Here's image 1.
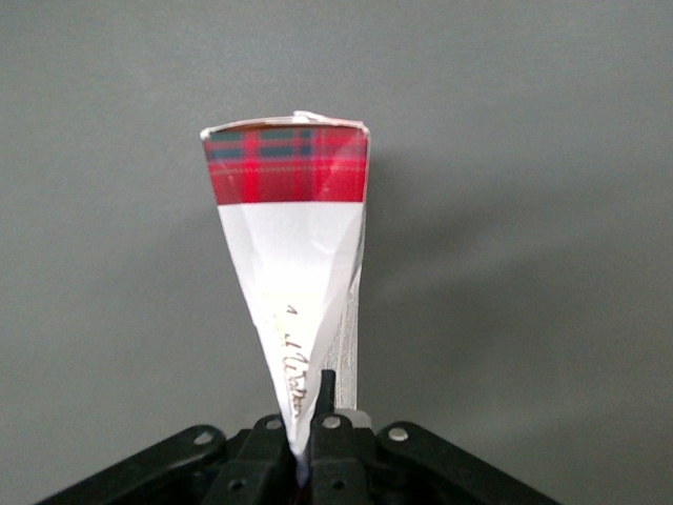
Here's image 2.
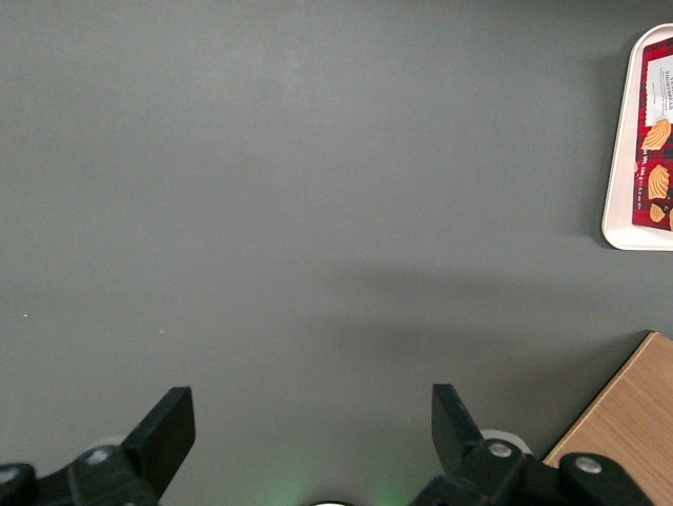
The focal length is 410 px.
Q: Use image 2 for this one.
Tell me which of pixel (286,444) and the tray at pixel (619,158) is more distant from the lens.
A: Pixel (286,444) is the farther one.
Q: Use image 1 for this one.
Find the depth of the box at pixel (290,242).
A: Approximately 13.0 centimetres.
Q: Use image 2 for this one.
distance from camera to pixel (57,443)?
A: Its depth is about 65.2 centimetres.
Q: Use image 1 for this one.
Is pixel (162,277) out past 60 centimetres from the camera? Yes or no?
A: No.
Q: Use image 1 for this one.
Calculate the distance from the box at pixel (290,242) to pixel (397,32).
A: 18.8 centimetres
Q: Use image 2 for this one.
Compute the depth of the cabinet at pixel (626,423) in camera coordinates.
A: Looks like 52.2 centimetres.
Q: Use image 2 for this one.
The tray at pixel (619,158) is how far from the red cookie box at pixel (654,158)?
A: That's roughly 3.5 centimetres.
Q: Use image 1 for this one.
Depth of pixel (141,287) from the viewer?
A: Approximately 28.8 centimetres.
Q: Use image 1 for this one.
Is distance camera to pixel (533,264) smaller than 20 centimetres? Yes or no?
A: No.
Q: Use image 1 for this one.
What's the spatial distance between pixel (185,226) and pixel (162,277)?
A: approx 4.2 centimetres
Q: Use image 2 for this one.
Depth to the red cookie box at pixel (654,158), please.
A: It's roughly 48.8 centimetres from the lens.
